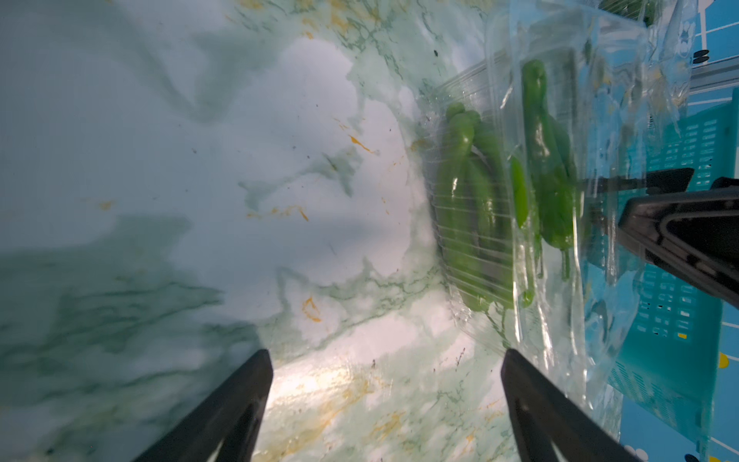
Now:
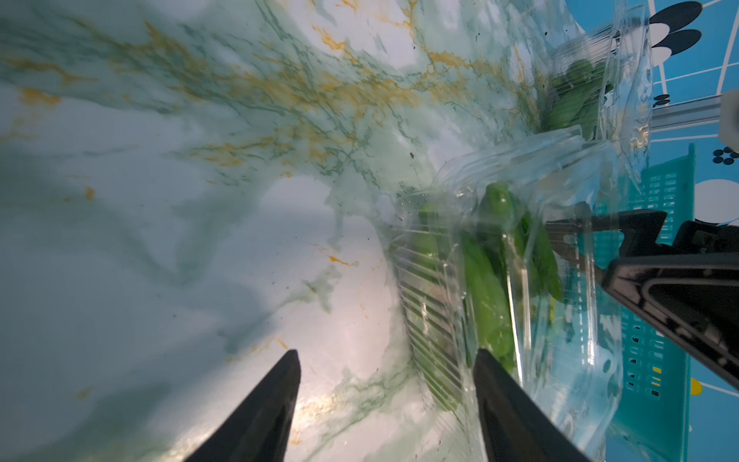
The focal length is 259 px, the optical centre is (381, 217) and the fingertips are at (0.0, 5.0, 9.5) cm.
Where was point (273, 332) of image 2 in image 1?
[293, 199]
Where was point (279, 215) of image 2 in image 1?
[300, 76]
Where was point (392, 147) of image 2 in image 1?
[416, 38]
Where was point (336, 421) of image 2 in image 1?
[356, 310]
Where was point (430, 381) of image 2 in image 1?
[459, 282]
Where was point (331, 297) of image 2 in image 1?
[352, 180]
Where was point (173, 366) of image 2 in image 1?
[192, 203]
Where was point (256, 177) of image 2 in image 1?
[276, 29]
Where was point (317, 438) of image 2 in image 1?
[337, 321]
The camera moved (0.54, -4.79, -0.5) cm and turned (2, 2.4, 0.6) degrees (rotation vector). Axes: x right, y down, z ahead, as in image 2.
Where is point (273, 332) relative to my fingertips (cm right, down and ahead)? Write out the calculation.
Same point in image 1: (293, 199)
Lens distortion: small
With the camera's turn undone = (293, 199) rotated by (-2, -2.4, -0.6) degrees = (281, 209)
Disparity in y = 209 - 332 = -123 px
Pixels from centre = 209 - 217 = -8 px
Depth = (focal length · move down - pixels from centre · move ahead) / disparity = (259 · (-4.79) - (-8) · (-0.5)) / (-123) = (-1240.61 - 4) / (-123) = -1244.61 / (-123) = 10.1 cm
Right of the camera ≈ -4.2 cm
Down from the camera ≈ 4.2 cm
Offset = (right, down, depth) - fingertips = (-4.2, 4.2, 10.1) - (0.0, 5.0, 9.5) = (-4.2, -0.8, 0.6) cm
Is that point where the fingertips would close? maybe
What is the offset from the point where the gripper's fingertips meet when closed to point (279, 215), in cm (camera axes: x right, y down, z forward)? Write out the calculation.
Same point in image 1: (300, 76)
Lens distortion: small
With the camera's turn undone = (300, 76) rotated by (-2, -2.4, -0.6) degrees = (288, 87)
Disparity in y = 87 - 215 = -128 px
Pixels from centre = 87 - 217 = -130 px
Depth = (focal length · move down - pixels from centre · move ahead) / disparity = (259 · (-4.79) - (-130) · (-0.5)) / (-128) = (-1240.61 - 65) / (-128) = -1305.61 / (-128) = 10.2 cm
Right of the camera = (x - centre x) · depth / focal length = (279 - 381) · 10.2 / 259 = -4.0 cm
Down from the camera = (y - centre y) · depth / focal length = (215 - 217) · 10.2 / 259 = -0.1 cm
Offset = (right, down, depth) - fingertips = (-4.0, -0.1, 10.2) - (0.0, 5.0, 9.5) = (-4.0, -5.1, 0.7) cm
Is that point where the fingertips would close? no
